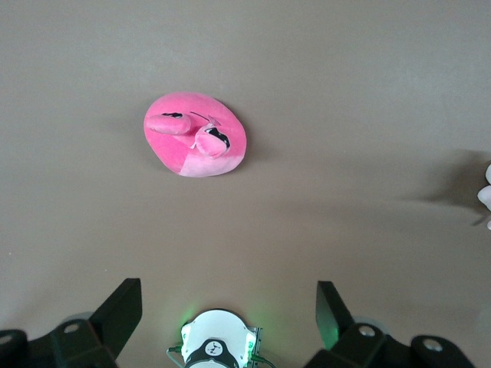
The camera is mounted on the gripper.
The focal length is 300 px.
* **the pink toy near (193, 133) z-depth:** 18 in
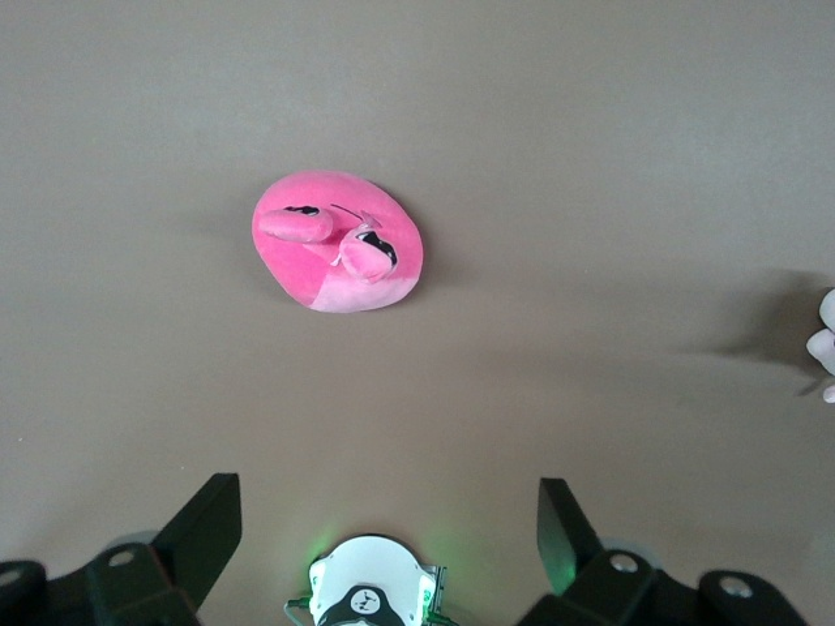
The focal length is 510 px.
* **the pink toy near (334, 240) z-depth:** 18 in
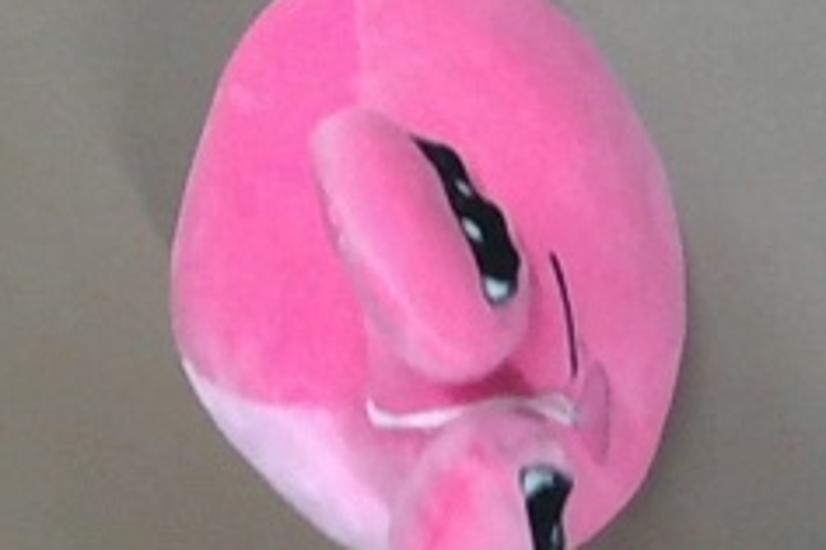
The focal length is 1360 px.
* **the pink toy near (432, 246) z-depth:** 11 in
